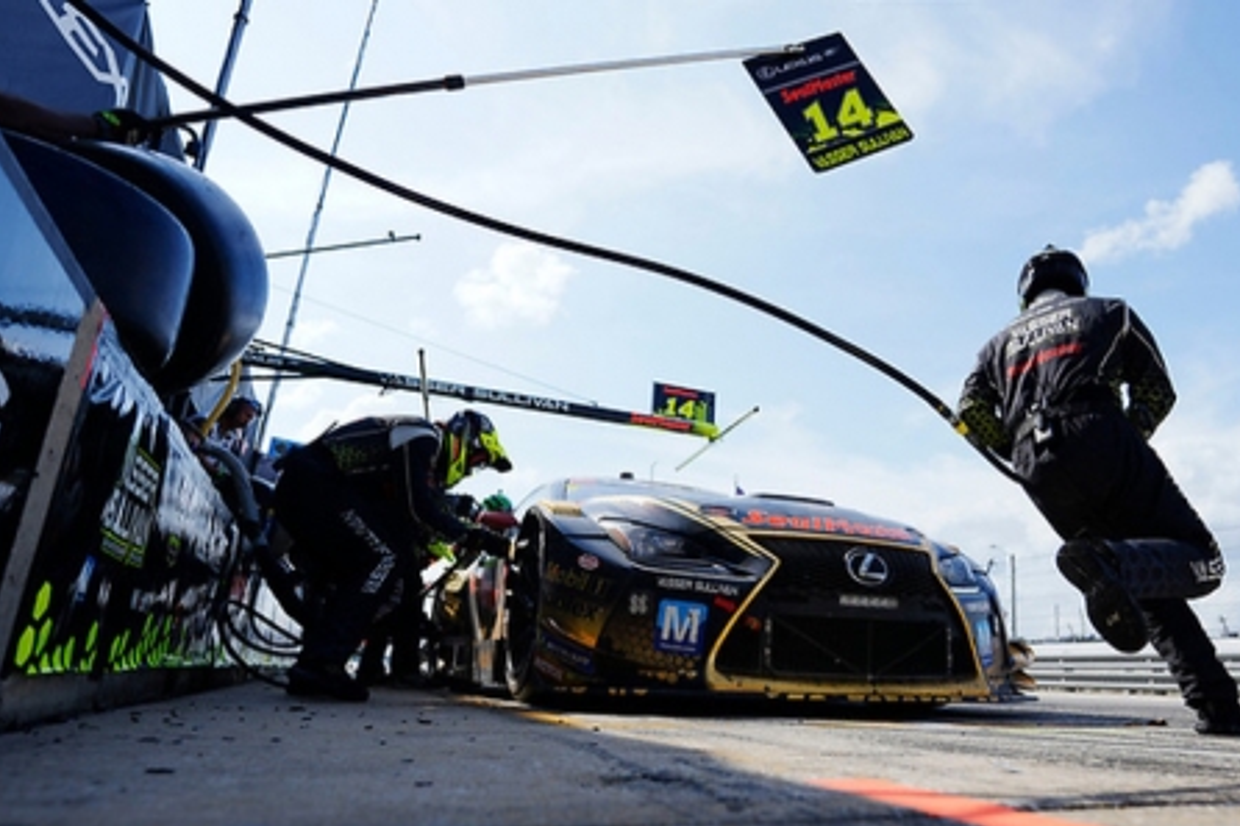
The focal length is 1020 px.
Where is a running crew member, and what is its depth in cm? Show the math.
Location: (1105, 468)
Opposite edges: (1021, 273), (1210, 730)
Size in the image = sqrt((1210 - 1021)**2 + (730 - 273)**2) = 495 px
Actual size ~ 161.9 cm
Depth = focal length * actual size / size in the image = 1020 * 161.9 / 495 = 333.6 cm
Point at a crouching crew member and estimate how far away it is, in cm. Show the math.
Location: (373, 527)
Opposite edges: (290, 693), (460, 413)
Size in the image = sqrt((460 - 290)**2 + (693 - 413)**2) = 328 px
Actual size ~ 137.4 cm
Depth = focal length * actual size / size in the image = 1020 * 137.4 / 328 = 427.3 cm
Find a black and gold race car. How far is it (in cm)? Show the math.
Location: (724, 602)
Opposite edges: (440, 590), (1024, 646)
Size in the image = sqrt((1024 - 440)**2 + (646 - 590)**2) = 587 px
Actual size ~ 219.2 cm
Depth = focal length * actual size / size in the image = 1020 * 219.2 / 587 = 380.9 cm
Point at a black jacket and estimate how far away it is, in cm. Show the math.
Location: (1066, 368)
Opposite edges: (960, 396), (1157, 351)
Size in the image = sqrt((1157 - 960)**2 + (396 - 351)**2) = 202 px
Actual size ~ 68.5 cm
Depth = focal length * actual size / size in the image = 1020 * 68.5 / 202 = 345.9 cm
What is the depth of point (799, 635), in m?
3.742
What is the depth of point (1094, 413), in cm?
331.1
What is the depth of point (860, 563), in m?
3.834
